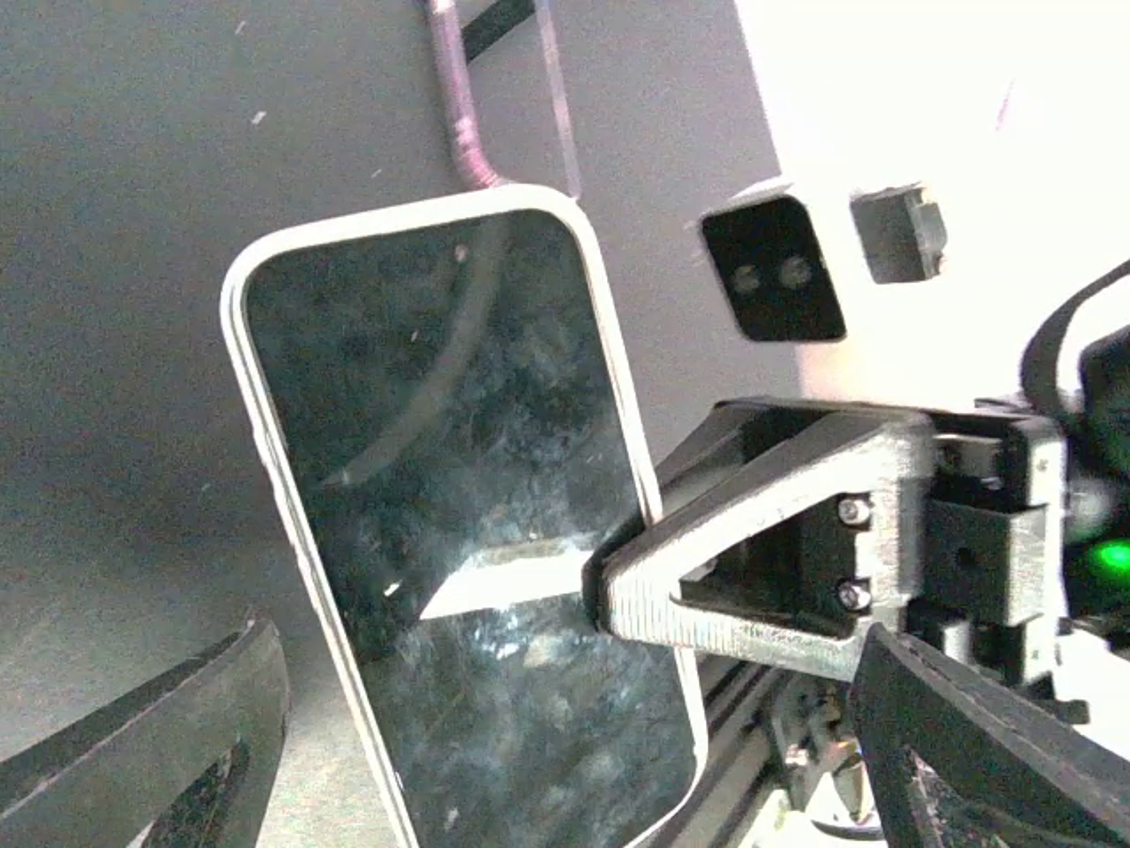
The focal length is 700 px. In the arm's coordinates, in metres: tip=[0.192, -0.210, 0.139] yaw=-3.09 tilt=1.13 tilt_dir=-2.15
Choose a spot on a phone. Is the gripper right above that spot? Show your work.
Phone: at (426, 348)
Where the gripper would land: (336, 674)
Error right in the picture ≈ -0.003 m
Error up in the picture ≈ 0.060 m
Picture right, in the arm's axes = (cos(yaw), sin(yaw)) = (cos(-3.09), sin(-3.09)) = (-0.999, -0.052)
Picture up, in the arm's axes = (-sin(yaw), cos(yaw)) = (0.052, -0.999)
Move = error right × picture right + error up × picture up = -0.003 × (-0.999, -0.052) + 0.060 × (0.052, -0.999) = (0.006, -0.060) m
Target = tip + move = (0.192, -0.210) + (0.006, -0.060) = (0.198, -0.270) m
Distance to move = √(0.006² + (-0.060)²) = 0.060 m
Lined up (within 0.02 m)? 0.060 ≥ 0.02, so no
